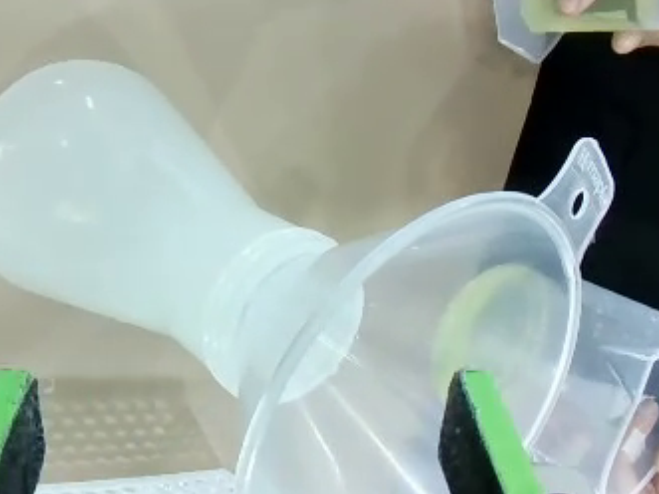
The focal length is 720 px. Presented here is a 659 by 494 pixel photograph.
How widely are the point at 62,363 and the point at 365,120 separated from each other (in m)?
0.211

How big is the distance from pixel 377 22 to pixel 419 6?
0.116 feet

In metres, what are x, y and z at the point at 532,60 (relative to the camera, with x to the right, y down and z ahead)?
(0.147, -0.129, 0.488)

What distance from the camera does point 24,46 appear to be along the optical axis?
270mm

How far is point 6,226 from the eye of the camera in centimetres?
26.1

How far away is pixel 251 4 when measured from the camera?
0.334 metres

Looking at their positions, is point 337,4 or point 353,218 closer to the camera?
point 337,4

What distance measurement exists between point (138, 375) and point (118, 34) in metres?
0.173

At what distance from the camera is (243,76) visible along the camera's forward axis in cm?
34.4

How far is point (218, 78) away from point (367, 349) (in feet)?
0.607

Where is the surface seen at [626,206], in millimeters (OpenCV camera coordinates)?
(215, -27, 490)

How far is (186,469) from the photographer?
1.316 feet

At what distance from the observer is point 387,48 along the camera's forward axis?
0.399 meters

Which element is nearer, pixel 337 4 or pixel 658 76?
pixel 337 4

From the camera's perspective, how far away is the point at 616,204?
49.4 centimetres

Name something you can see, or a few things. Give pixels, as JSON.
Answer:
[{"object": "beaker", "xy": [618, 385]}, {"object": "clear funnel", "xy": [433, 377]}]

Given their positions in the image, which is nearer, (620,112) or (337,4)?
(337,4)

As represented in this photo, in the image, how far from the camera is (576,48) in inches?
19.66
